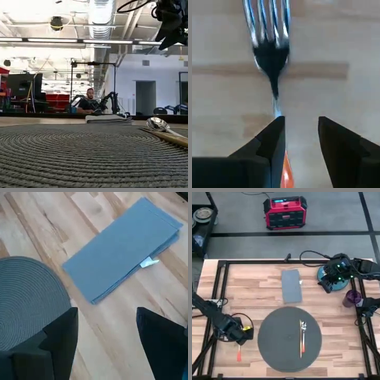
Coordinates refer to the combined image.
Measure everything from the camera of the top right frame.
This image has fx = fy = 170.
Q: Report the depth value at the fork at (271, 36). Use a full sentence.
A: In camera coordinates, the fork at (271, 36) has a depth of 10.8 cm.
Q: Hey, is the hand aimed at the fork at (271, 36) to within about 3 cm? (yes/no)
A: No.
